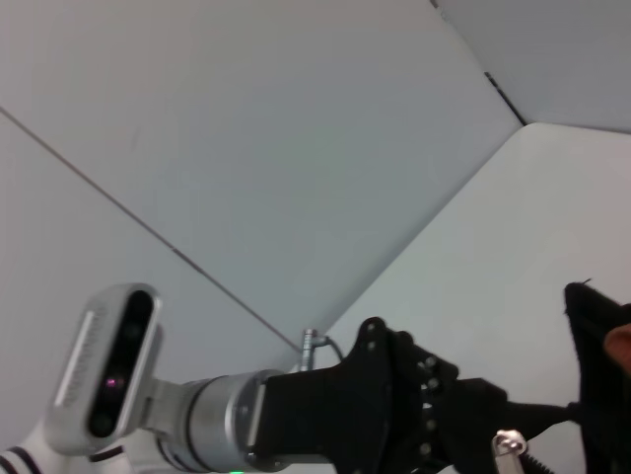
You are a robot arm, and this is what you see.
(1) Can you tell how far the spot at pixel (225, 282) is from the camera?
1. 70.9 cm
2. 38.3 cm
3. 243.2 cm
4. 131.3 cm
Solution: 1.
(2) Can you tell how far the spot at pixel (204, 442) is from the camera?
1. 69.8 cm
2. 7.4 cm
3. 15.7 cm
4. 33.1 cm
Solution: 4.
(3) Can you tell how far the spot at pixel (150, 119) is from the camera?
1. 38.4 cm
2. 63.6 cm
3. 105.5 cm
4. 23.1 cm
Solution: 2.
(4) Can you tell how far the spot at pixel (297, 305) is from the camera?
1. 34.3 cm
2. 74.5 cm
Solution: 2.
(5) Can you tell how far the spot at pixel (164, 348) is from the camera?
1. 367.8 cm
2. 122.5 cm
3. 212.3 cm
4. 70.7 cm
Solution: 4.
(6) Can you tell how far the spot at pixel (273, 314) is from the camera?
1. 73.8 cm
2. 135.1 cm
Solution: 1.
